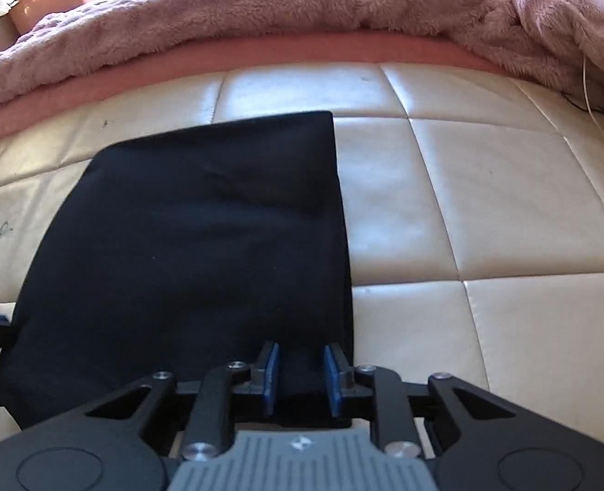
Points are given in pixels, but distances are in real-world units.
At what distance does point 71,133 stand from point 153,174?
0.268m

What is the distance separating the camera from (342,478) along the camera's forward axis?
4.5cm

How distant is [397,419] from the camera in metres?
0.063

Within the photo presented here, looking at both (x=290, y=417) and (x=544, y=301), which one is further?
(x=544, y=301)

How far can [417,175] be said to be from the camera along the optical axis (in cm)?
26.3

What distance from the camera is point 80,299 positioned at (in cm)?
17.4

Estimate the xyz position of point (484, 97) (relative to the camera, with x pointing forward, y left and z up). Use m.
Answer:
(0.335, -0.213, 0.178)

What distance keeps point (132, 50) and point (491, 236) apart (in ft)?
1.752

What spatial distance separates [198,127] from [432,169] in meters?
0.189

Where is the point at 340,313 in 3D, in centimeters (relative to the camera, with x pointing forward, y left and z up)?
(15.7, -1.8, -3.1)

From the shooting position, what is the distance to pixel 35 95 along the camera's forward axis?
43.6cm

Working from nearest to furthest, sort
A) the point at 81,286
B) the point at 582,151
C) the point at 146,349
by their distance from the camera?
the point at 146,349 < the point at 81,286 < the point at 582,151

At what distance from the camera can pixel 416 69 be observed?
1.228ft

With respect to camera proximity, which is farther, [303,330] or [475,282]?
[475,282]

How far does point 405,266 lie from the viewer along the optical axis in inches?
8.53

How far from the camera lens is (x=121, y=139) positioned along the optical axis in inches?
13.00

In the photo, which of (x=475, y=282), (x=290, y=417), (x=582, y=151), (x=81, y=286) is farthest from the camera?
(x=582, y=151)

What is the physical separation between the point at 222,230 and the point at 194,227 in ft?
0.059

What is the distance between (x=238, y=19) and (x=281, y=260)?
41.3 cm

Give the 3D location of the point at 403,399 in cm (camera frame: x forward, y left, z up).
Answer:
(7.3, -2.4, -3.6)

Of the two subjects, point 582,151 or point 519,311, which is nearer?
point 519,311

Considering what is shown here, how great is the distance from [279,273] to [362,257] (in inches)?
2.98

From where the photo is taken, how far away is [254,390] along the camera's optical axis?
3.38 inches
